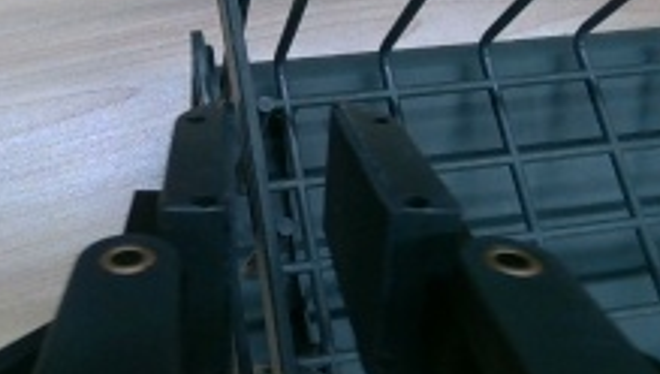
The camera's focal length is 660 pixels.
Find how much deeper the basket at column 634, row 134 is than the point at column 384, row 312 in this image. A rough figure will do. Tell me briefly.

Around 15 cm deeper.

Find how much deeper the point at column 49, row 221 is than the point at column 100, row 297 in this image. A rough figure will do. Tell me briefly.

Around 12 cm deeper.

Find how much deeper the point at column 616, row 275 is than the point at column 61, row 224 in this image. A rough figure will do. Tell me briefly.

Around 3 cm deeper.

